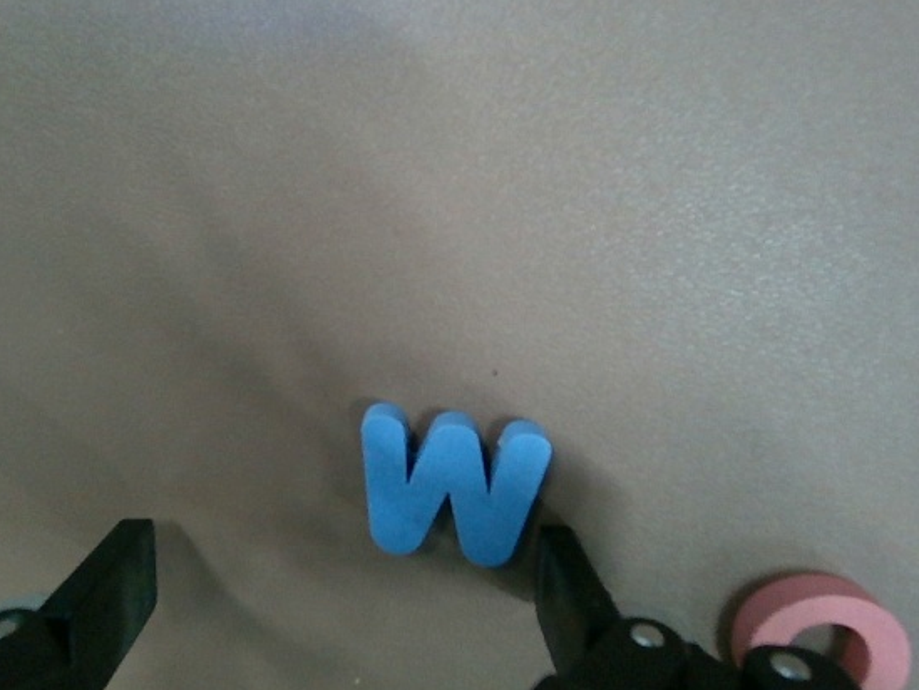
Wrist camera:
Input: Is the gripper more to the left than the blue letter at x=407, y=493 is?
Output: yes
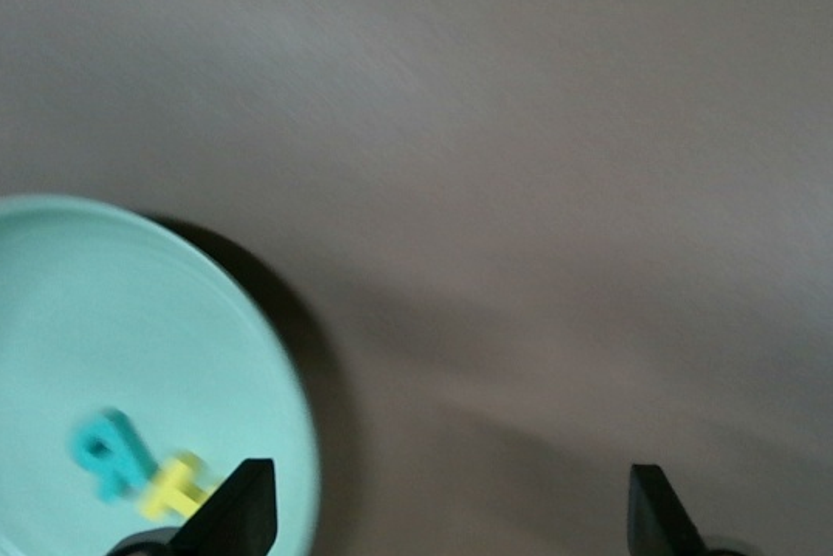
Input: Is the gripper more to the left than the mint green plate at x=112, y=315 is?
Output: no
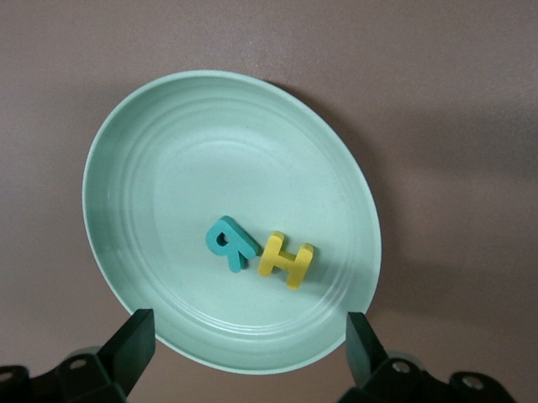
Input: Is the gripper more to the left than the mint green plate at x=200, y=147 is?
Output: no
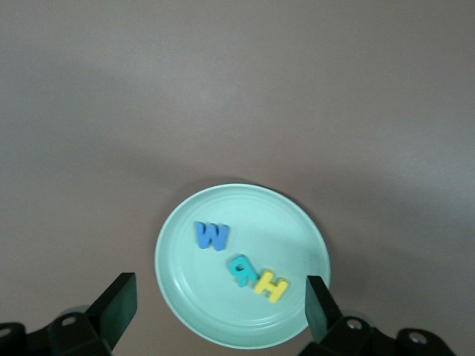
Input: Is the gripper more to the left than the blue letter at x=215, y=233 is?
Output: no
